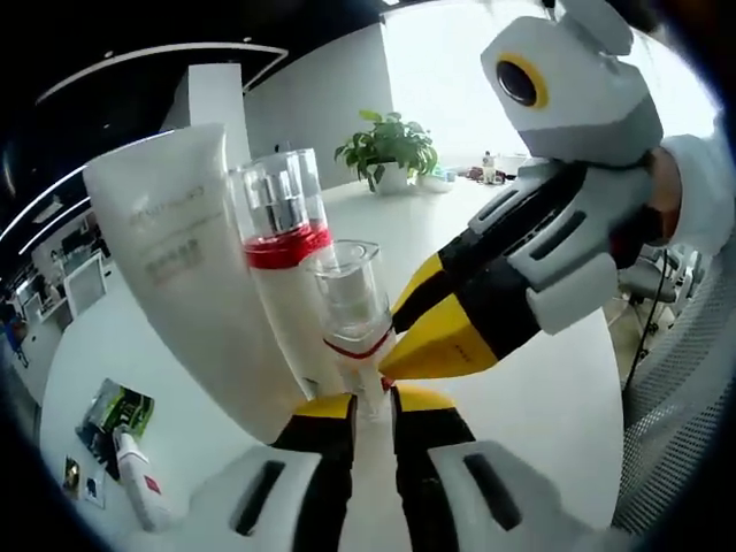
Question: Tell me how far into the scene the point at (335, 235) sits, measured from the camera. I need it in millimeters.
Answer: 519 millimeters

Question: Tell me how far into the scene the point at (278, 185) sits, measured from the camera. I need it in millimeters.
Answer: 94 millimeters

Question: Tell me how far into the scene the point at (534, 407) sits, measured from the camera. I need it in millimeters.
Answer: 127 millimeters

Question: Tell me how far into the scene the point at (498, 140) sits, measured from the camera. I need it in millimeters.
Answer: 1748 millimeters

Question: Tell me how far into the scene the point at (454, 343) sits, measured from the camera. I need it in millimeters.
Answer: 75 millimeters

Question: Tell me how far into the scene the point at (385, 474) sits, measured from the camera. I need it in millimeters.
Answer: 109 millimeters

